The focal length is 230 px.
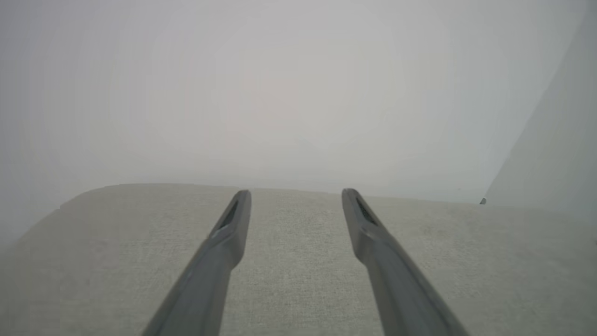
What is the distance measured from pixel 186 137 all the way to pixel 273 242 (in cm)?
33.8

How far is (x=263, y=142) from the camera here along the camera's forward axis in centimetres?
52.0

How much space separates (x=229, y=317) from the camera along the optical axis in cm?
20.6

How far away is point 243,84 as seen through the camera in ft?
1.51

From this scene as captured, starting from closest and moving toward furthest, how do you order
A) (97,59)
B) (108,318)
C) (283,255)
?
(108,318) < (283,255) < (97,59)

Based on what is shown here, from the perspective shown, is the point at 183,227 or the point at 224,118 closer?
the point at 183,227

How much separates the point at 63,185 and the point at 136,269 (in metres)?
0.47

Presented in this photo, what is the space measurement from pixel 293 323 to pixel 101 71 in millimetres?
532

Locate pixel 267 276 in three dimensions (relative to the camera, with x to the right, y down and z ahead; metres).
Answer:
(-0.028, 0.125, 0.244)

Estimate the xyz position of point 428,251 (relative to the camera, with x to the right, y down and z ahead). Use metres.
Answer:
(0.172, 0.115, 0.283)

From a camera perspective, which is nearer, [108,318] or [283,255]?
[108,318]

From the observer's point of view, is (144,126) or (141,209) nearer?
(141,209)

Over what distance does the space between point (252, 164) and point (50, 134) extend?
1.409 ft

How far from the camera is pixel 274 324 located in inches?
8.00

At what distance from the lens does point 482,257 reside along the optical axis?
0.28 metres

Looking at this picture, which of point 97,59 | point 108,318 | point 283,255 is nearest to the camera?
point 108,318

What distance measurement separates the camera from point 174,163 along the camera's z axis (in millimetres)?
523

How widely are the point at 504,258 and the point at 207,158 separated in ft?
1.81

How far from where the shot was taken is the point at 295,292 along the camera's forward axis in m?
0.23

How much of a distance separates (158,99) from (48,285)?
1.160ft

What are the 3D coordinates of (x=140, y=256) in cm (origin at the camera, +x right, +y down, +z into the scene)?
(-17.5, 10.9, 25.4)

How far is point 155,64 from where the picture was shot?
0.43 m

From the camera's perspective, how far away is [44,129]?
45.4cm
